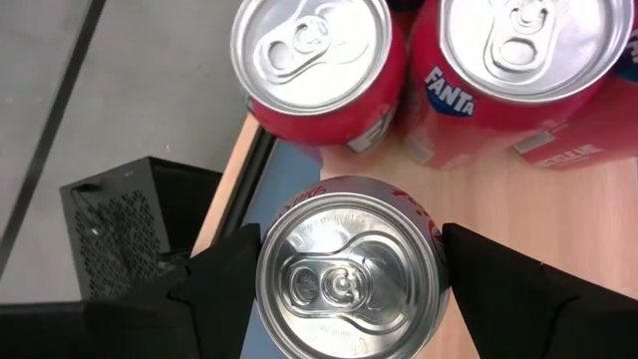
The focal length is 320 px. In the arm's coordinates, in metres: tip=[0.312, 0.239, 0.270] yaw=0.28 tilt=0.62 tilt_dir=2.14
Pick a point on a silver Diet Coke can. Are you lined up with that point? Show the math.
Silver Diet Coke can: pixel (349, 264)
Going straight down, the gripper lands at: (351, 238)
Gap right in the image: about 0.001 m
Gap up in the image: about -0.009 m
Image right, in the arm's axes = (cos(yaw), sin(yaw)) = (cos(0.28), sin(0.28)) = (0.961, 0.276)
Image up, in the arm's axes = (-sin(yaw), cos(yaw)) = (-0.276, 0.961)
Move = gap right * image right + gap up * image up = 0.001 * (0.961, 0.276) + (-0.009) * (-0.276, 0.961) = (0.003, -0.008) m
Target = tip + move = (0.312, 0.239) + (0.003, -0.008) = (0.315, 0.231) m
Length of the move = sqrt(0.003^2 + (-0.008)^2) = 0.009 m
Lined up (within 0.02 m)? 0.009 < 0.02, so yes
